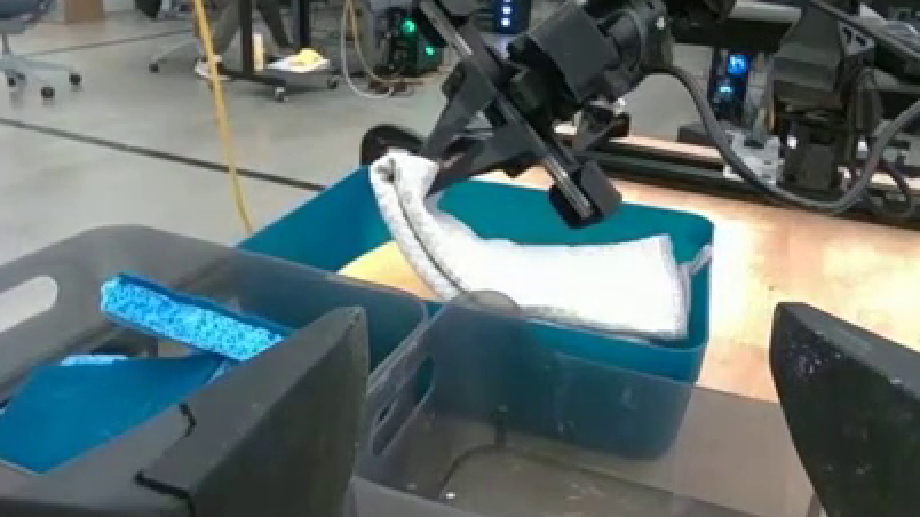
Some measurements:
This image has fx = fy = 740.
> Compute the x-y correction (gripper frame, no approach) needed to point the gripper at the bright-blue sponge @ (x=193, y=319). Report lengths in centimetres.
The gripper should go 13.2 cm left and 9.1 cm down.
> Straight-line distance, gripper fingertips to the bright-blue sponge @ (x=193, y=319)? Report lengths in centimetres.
Estimated at 23.1 cm.
